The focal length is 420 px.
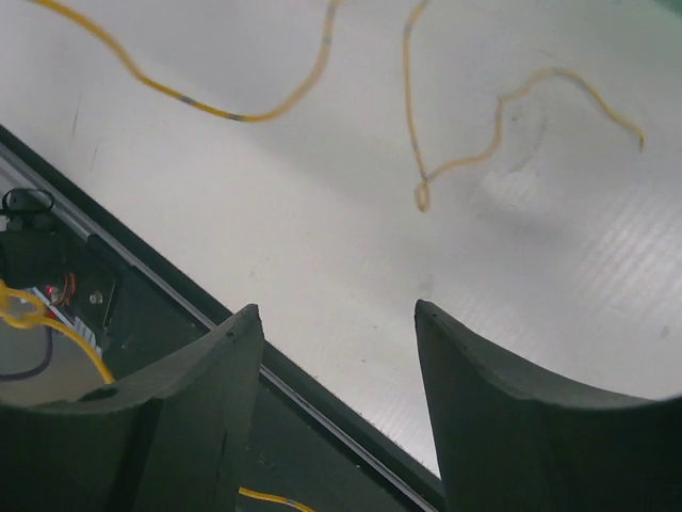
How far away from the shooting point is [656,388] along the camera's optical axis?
22.5 centimetres

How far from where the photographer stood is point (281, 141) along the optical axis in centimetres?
31.1

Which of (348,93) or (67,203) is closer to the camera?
(348,93)

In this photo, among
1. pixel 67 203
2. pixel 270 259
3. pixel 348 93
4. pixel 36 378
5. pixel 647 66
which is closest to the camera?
pixel 647 66

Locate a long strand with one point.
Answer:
(229,112)

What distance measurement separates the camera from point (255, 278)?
0.343m

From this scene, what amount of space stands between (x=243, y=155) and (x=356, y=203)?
0.347 ft

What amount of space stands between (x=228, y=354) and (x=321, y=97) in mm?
233

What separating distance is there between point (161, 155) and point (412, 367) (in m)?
0.283

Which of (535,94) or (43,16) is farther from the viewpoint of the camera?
(43,16)

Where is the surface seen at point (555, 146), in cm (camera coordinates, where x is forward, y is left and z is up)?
(23.0, -11.9, 6.4)

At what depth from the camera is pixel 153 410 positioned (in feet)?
0.213

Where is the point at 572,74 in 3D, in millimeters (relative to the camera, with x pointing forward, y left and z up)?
(221, -124, 101)

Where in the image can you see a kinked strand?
[498,130]

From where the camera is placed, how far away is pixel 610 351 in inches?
9.15

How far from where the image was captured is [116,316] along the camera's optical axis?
430mm

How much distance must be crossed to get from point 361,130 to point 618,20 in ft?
0.491

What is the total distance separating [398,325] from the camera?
290 millimetres

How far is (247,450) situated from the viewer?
36.9 cm
